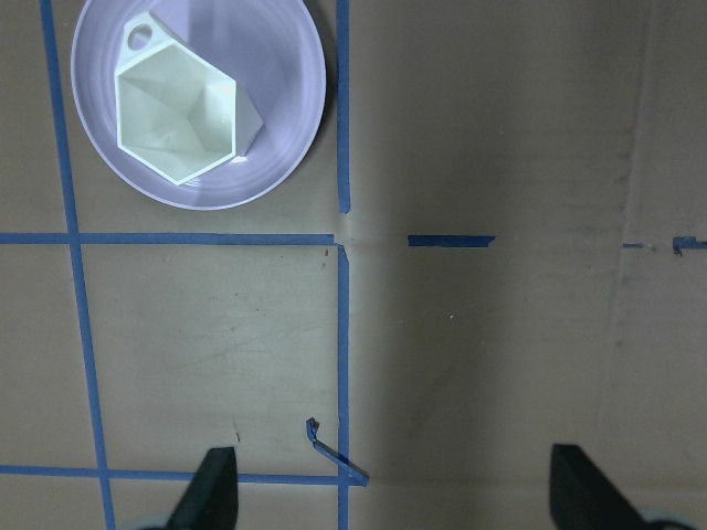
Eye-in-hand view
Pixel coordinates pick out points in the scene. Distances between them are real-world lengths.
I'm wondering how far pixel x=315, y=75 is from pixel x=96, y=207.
223 mm.
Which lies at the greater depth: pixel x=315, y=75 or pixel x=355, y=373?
Pixel x=355, y=373.
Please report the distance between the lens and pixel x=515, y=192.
428 mm.
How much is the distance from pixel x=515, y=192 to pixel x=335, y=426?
271 mm.
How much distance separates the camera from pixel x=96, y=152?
435 mm.
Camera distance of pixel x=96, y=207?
446 mm.
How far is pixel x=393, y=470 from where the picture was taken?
496 mm.
